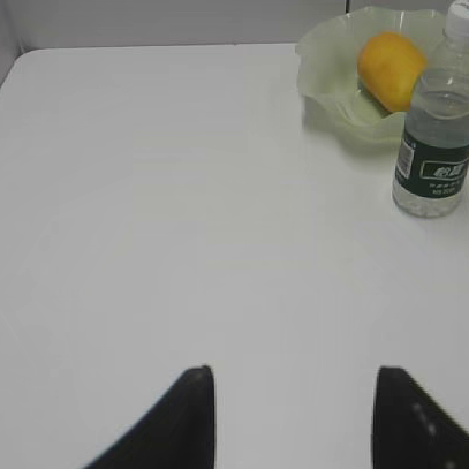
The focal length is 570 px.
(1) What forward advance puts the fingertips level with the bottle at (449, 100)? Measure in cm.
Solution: 32.6
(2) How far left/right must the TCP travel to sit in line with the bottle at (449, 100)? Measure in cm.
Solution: 11.8 right
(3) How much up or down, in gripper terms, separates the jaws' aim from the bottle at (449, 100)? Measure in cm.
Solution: 3.3 up
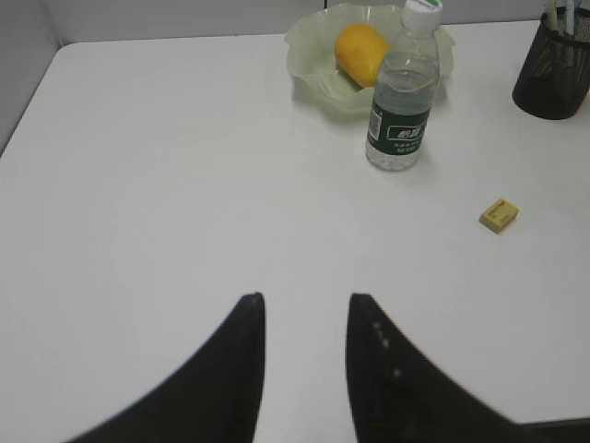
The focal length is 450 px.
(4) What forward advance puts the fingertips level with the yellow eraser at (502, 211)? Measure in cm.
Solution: 30.8
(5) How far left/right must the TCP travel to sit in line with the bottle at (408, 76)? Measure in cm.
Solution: 9.8 right
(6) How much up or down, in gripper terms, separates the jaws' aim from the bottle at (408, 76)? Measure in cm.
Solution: 3.7 up
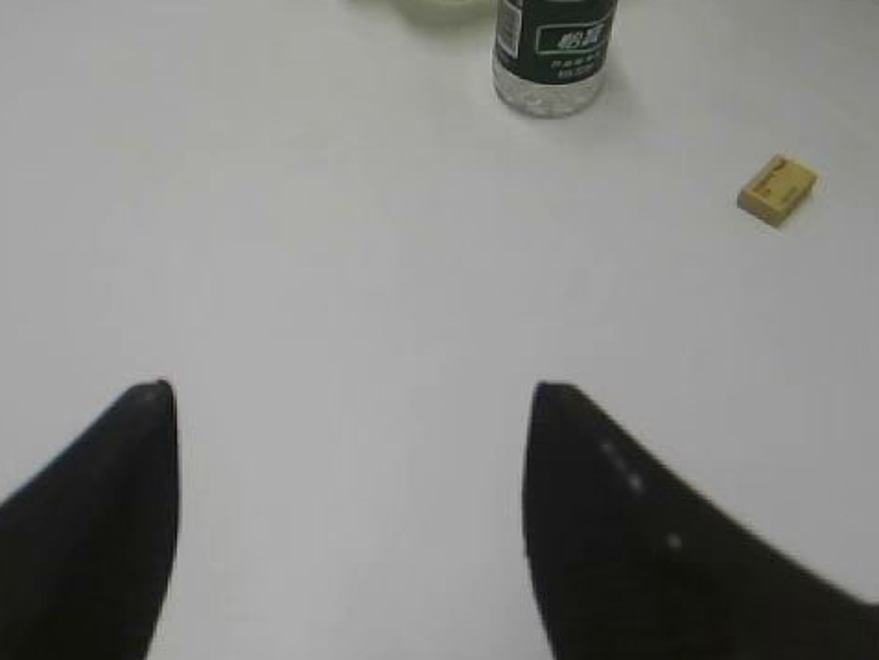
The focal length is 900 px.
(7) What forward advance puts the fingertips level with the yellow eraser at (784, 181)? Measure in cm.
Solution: 30.7
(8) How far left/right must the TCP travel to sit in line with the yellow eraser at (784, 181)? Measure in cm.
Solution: 21.0 right
